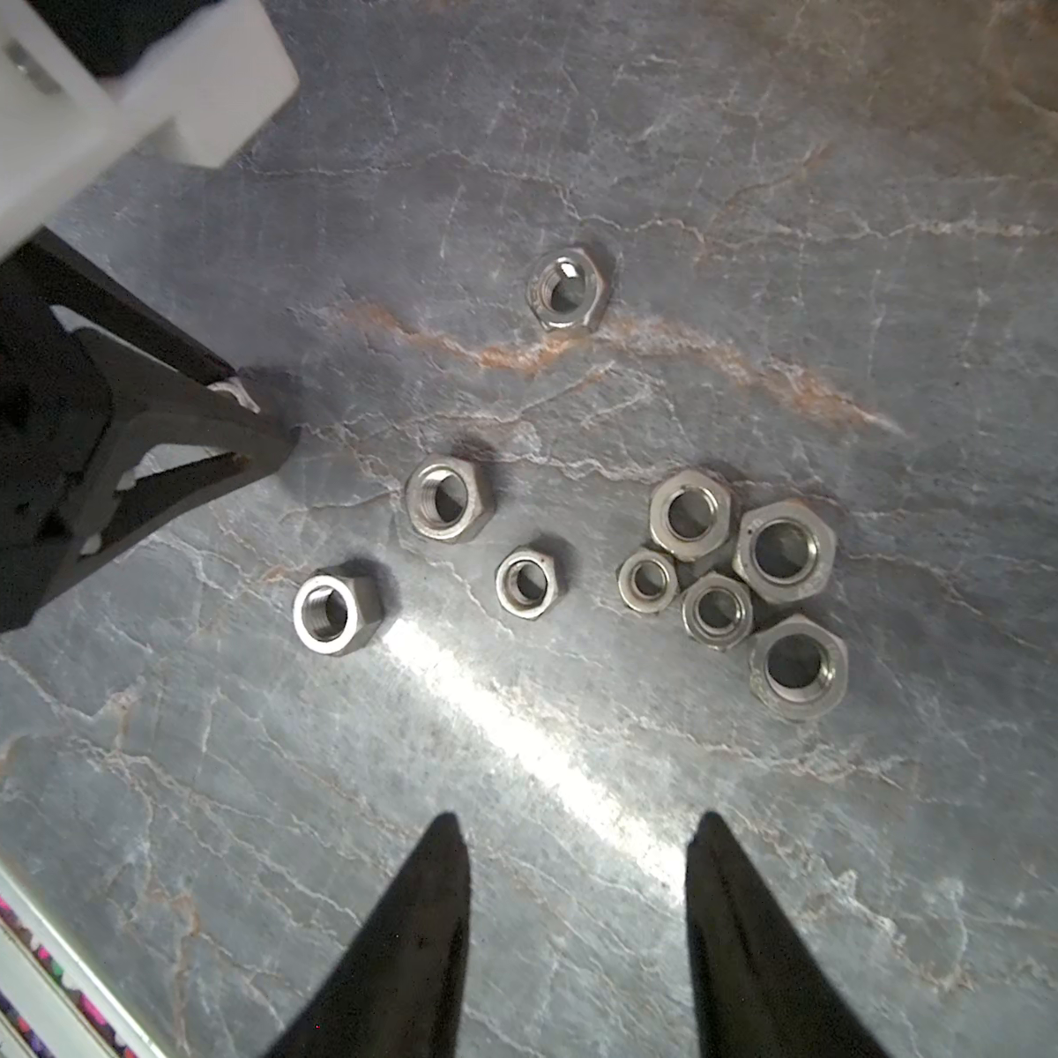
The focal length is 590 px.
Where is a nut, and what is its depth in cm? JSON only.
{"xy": [787, 541], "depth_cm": 15.7}
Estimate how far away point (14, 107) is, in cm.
7.9
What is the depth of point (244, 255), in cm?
20.1
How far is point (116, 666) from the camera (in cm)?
21.5
